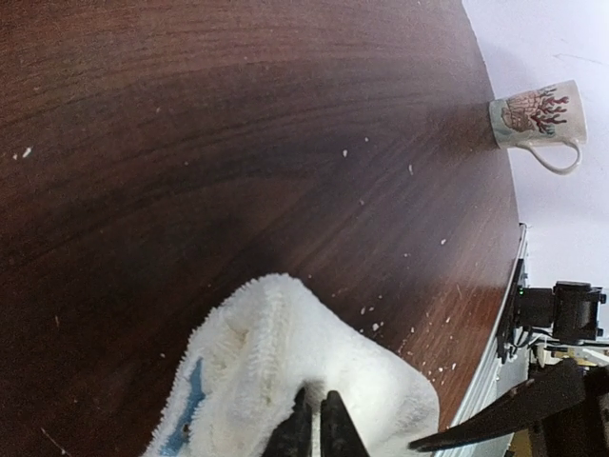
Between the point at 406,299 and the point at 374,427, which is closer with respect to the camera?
the point at 374,427

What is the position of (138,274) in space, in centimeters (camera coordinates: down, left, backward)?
(1.1, 5.0, -8.3)

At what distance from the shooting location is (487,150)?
1.162 feet

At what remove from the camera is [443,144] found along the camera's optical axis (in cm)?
24.4

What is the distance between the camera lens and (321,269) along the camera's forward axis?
0.136 m

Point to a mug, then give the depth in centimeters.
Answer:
(538, 119), 33.6 centimeters

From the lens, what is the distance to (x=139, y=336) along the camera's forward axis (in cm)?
8.2

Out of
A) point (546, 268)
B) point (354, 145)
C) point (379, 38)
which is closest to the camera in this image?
point (354, 145)

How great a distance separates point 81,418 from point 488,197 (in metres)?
0.403

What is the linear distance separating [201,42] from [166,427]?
13.2 cm

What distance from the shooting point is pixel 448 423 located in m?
0.253

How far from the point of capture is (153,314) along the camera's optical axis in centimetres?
8.6

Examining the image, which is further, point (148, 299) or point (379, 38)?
point (379, 38)

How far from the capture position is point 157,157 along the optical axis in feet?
0.288

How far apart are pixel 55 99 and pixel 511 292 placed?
53.3cm

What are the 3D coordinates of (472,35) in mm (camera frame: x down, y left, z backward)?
(-317, -250, -390)

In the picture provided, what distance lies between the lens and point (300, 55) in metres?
0.131

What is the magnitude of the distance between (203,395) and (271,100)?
0.110 m
